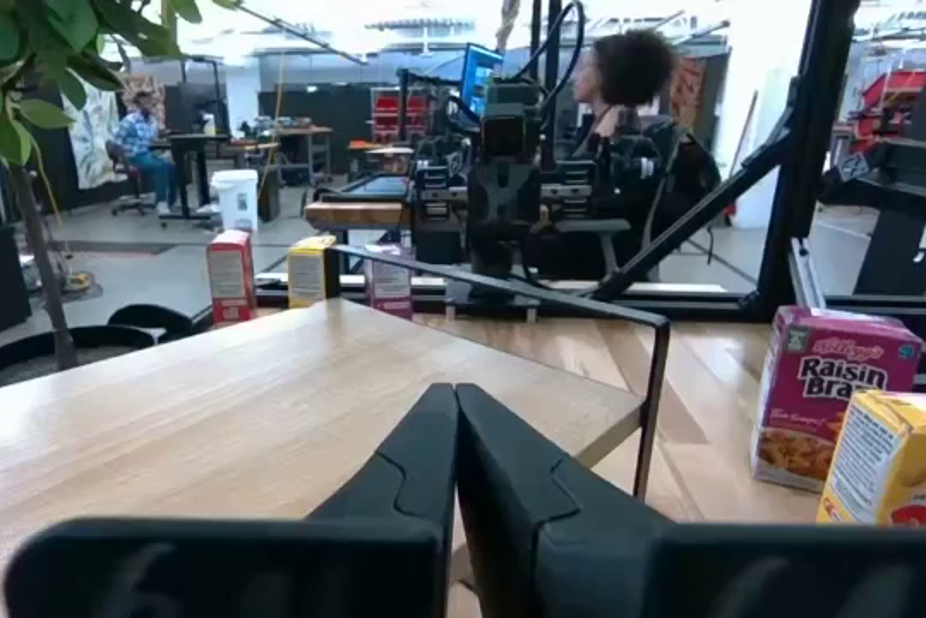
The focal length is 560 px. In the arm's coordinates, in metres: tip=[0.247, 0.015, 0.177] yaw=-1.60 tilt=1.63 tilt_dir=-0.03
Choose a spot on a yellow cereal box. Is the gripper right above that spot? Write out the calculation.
Yellow cereal box: pixel (890, 479)
Where the gripper would land: below the picture
Gap right in the picture ≈ 0.205 m
Gap up in the picture ≈ 0.119 m
Picture right, in the arm's axes = (cos(yaw), sin(yaw)) = (cos(-1.60), sin(-1.60)) = (-0.029, -1.000)
Picture up, in the arm's axes = (-sin(yaw), cos(yaw)) = (1.000, -0.029)
Move = gap right × picture right + gap up × picture up = 0.205 × (-0.029, -1.000) + 0.119 × (1.000, -0.029) = (0.113, -0.208) m
Target = tip + move = (0.247, 0.015) + (0.113, -0.208) = (0.360, -0.193) m
Length of the move = √(0.113² + (-0.208)²) = 0.237 m
Lined up (within 0.02 m)? 0.237 ≥ 0.02, so no
